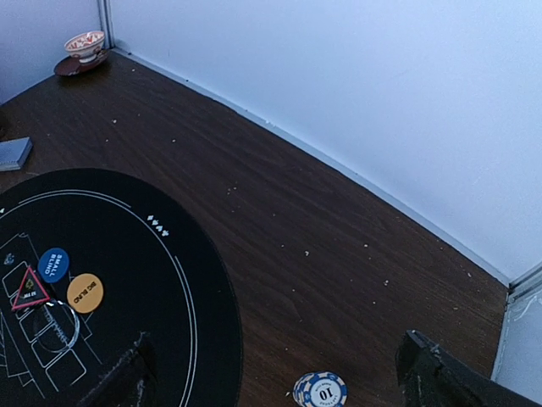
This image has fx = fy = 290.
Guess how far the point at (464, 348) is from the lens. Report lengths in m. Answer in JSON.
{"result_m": 0.294}
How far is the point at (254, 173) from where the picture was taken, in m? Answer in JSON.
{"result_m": 0.429}
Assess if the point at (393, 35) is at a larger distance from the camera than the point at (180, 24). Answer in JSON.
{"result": false}
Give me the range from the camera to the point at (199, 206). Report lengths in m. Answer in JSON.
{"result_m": 0.376}
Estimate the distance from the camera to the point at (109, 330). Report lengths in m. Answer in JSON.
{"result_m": 0.253}
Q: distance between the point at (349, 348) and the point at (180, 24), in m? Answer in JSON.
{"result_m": 0.643}
